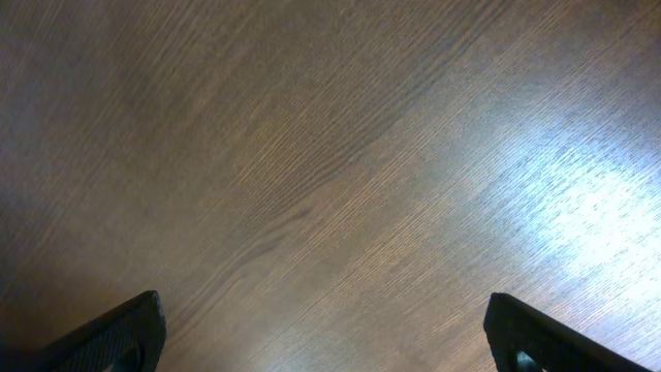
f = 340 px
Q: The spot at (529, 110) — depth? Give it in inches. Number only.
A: 11.0
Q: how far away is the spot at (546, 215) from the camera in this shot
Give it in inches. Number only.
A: 12.0
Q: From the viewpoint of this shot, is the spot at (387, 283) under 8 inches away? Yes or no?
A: No
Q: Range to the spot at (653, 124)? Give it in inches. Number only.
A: 10.9
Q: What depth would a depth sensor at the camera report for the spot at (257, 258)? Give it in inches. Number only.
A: 13.2
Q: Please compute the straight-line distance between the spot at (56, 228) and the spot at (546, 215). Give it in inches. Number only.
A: 19.0
